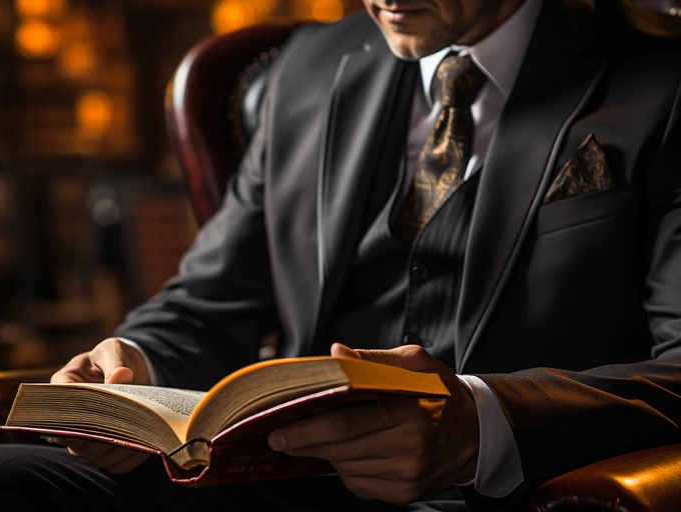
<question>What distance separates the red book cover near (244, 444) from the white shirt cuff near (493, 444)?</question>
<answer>about 0.21m</answer>
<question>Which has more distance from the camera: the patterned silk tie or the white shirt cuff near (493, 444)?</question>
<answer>the patterned silk tie</answer>
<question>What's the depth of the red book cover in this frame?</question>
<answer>about 1.18m</answer>
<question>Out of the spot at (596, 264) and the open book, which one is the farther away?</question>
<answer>the spot at (596, 264)</answer>
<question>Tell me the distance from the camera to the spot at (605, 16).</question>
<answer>about 1.57m</answer>
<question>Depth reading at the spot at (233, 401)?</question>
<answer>about 1.16m</answer>
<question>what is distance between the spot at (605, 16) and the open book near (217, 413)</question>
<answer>about 0.66m</answer>
